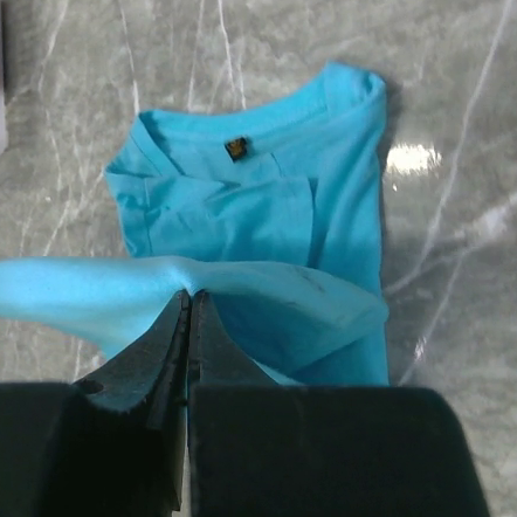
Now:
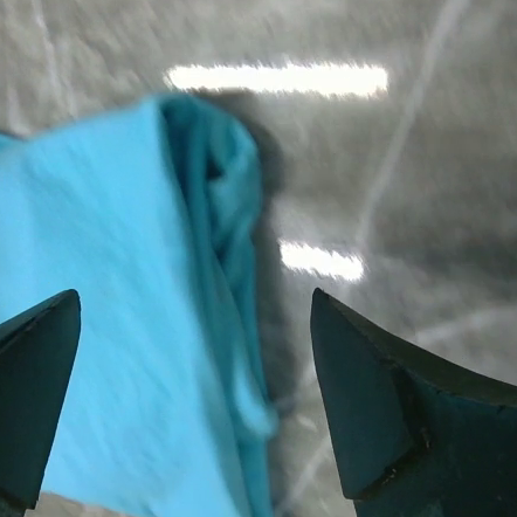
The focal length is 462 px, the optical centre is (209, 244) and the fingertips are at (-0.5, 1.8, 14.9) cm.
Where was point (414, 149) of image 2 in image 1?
[499, 67]
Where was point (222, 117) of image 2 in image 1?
[360, 71]
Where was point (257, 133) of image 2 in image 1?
[386, 77]
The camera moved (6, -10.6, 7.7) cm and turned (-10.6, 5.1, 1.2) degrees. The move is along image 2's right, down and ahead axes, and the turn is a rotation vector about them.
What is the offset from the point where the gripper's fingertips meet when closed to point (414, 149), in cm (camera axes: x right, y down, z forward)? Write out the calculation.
In image 1: (499, 67)
Lens distortion: small
Corrected for the turn = (499, 67) rotated by (10.6, -5.1, -1.2) degrees = (463, -33)
Shift in y = -33 - 149 = -182 px
Pixels from centre = -33 - 244 = -277 px
Depth = (focal length * move down - pixels from centre * move ahead) / shift = (462 * (-10.6) - (-277) * 7.7) / (-182) = (-4897.2 - (-2132.9)) / (-182) = -2764.3 / (-182) = 15.2 cm
Right of the camera = (x - centre x) * depth / focal length = (414 - 209) * 15.2 / 462 = 6.7 cm
Down from the camera = (y - centre y) * depth / focal length = (149 - 244) * 15.2 / 462 = -3.1 cm
Offset = (right, down, depth) - fingertips = (6.7, -3.1, 15.2) - (-0.5, 1.8, 14.9) = (7.2, -4.9, 0.3) cm
Would the fingertips close on that exact spot? no
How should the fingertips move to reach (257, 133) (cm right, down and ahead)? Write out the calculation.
In image 1: (386, 77)
Lens distortion: small
Corrected for the turn = (386, 77) rotated by (10.6, -5.1, -1.2) degrees = (349, -24)
Shift in y = -24 - 133 = -157 px
Pixels from centre = -24 - 244 = -268 px
Depth = (focal length * move down - pixels from centre * move ahead) / shift = (462 * (-10.6) - (-268) * 7.7) / (-157) = (-4897.2 - (-2063.6)) / (-157) = -2833.6 / (-157) = 18.0 cm
Right of the camera = (x - centre x) * depth / focal length = (257 - 209) * 18.0 / 462 = 1.9 cm
Down from the camera = (y - centre y) * depth / focal length = (133 - 244) * 18.0 / 462 = -4.3 cm
Offset = (right, down, depth) - fingertips = (1.9, -4.3, 18.0) - (-0.5, 1.8, 14.9) = (2.4, -6.1, 3.1) cm
Would the fingertips close on that exact spot? no
